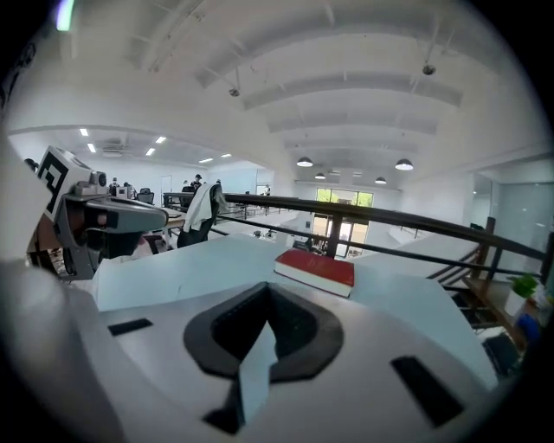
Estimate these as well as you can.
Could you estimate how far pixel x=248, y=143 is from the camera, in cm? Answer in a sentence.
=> The distance from the camera to pixel x=248, y=143 is 396.4 cm.
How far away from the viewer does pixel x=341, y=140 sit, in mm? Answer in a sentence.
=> Looking through the camera, pixel x=341, y=140 is about 4149 mm away.
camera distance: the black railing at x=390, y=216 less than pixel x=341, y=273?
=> no
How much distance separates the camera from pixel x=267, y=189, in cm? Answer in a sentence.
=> The range from the camera to pixel x=267, y=189 is 568.7 cm.
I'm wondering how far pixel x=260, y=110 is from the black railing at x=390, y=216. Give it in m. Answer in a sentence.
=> As the crow flies, the black railing at x=390, y=216 to pixel x=260, y=110 is 4.572 m.
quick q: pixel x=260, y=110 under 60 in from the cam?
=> no
